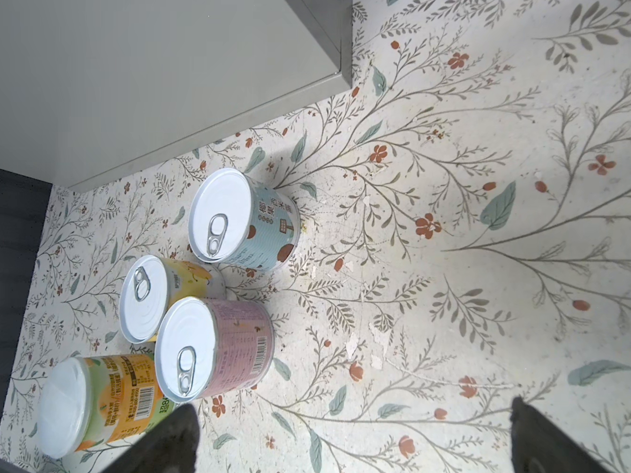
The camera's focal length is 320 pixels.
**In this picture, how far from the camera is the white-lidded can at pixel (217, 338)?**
~23.4cm

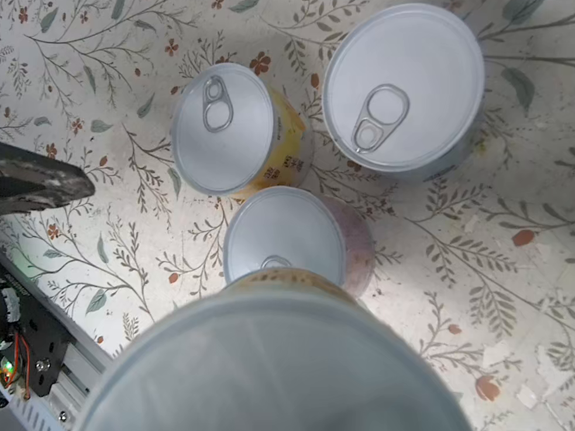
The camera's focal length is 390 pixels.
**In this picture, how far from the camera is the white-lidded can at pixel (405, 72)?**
~18.8cm

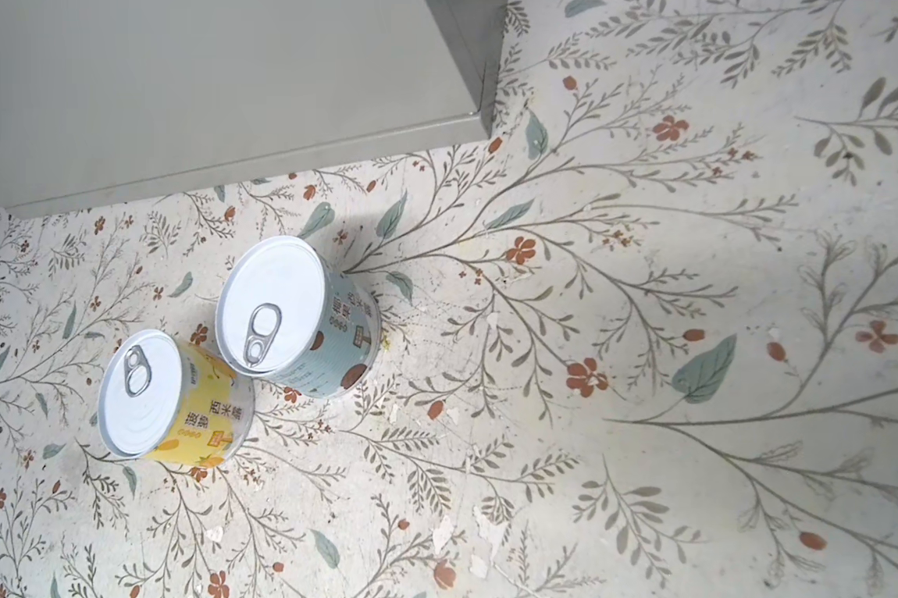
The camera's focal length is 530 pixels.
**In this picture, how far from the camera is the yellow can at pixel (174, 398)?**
~30.3cm

